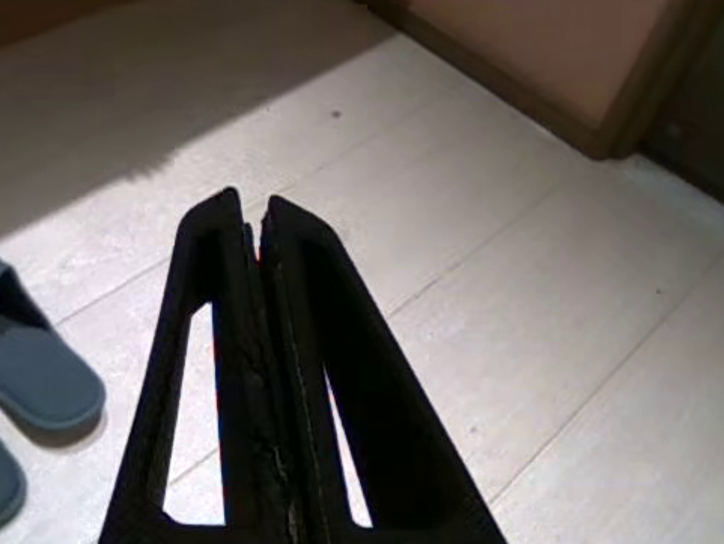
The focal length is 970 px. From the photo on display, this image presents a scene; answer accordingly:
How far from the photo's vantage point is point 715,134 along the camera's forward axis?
1.32m

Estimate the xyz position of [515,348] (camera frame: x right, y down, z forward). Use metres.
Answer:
(0.155, 0.080, 1.072)

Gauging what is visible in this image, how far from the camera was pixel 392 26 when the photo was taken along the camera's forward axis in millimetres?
1450

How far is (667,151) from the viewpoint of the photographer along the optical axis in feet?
4.49

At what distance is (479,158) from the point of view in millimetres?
1287

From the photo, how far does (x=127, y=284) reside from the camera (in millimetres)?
972

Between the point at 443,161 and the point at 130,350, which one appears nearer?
the point at 130,350

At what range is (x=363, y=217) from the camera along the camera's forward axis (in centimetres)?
114.5

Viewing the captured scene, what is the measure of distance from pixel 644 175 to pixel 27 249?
0.81m

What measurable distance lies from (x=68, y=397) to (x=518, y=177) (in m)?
0.67

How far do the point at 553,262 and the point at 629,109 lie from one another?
0.25 m

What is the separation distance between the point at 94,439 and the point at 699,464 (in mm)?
593

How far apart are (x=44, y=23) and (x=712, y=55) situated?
2.752 ft

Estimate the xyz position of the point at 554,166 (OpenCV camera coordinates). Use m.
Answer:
(0.239, -0.136, 1.315)

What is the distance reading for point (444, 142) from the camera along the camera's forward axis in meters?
1.29

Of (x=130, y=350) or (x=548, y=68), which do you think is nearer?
(x=130, y=350)

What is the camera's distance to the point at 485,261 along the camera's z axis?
115.0cm

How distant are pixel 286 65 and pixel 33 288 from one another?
1.735ft

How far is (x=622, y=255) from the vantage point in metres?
1.23

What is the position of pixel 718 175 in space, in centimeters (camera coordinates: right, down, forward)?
(44.5, -12.4, 134.4)
